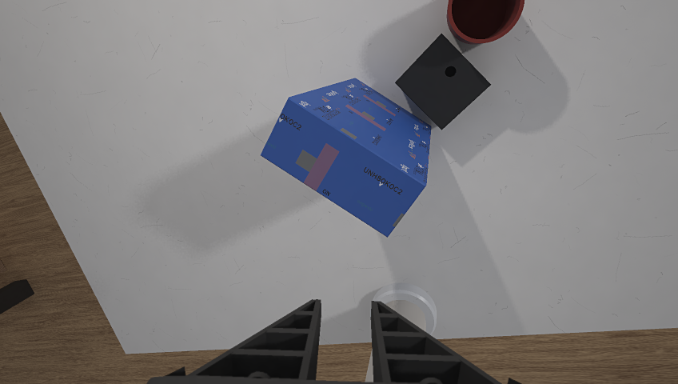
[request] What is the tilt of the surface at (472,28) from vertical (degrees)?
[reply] 90
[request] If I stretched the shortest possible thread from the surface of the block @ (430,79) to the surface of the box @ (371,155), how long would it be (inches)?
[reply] 0.4
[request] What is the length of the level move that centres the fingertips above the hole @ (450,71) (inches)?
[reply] 2.9
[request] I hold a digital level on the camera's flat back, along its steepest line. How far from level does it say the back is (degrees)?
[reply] 24
